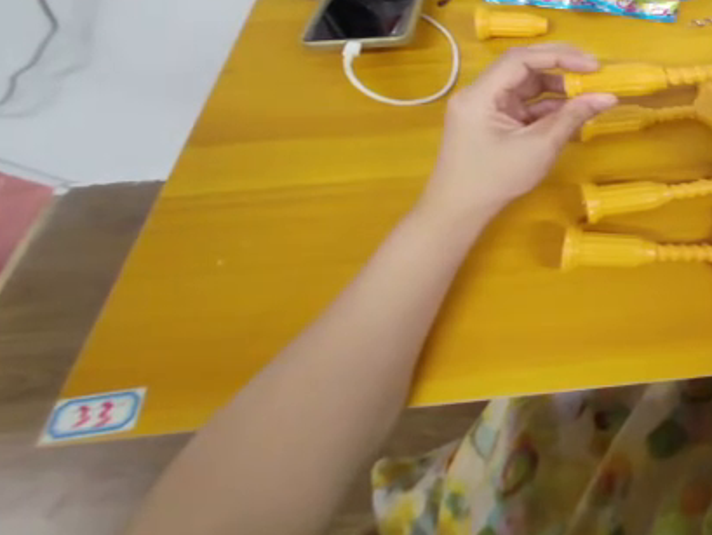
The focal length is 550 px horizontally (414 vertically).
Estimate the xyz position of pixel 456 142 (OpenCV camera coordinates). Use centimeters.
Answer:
(3.8, -7.8, 29.2)

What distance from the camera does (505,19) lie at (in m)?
0.401

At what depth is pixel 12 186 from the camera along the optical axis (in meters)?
1.886

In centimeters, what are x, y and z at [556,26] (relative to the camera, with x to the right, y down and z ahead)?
(12.8, -24.7, 40.5)

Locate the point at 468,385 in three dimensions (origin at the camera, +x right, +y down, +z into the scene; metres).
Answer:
(0.057, 0.086, 0.347)

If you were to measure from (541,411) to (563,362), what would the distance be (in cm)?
23.7

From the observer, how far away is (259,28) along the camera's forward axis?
50.3cm

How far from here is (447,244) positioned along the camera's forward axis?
313 mm

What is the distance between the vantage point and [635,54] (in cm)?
36.9

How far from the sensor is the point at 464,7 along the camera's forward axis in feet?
1.488

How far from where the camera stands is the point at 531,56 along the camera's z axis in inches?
10.33

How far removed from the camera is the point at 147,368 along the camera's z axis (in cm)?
44.5

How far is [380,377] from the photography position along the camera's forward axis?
331 mm
